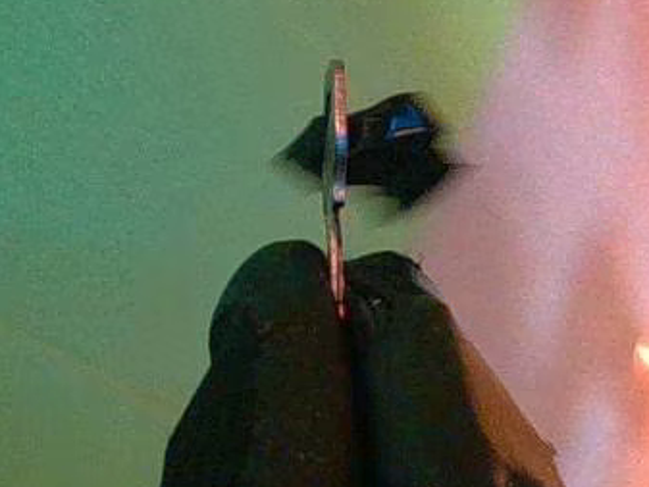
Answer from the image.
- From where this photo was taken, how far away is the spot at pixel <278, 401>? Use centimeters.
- 6.7 cm or so.
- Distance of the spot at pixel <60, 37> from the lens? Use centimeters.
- About 16.0 cm.
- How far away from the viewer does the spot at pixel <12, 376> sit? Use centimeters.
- The camera is 16.8 cm from the spot at pixel <12, 376>.
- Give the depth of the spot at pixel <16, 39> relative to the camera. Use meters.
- 0.152 m.
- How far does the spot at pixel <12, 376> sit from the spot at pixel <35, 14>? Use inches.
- ~3.1 in
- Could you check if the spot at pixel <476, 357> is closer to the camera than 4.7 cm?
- No
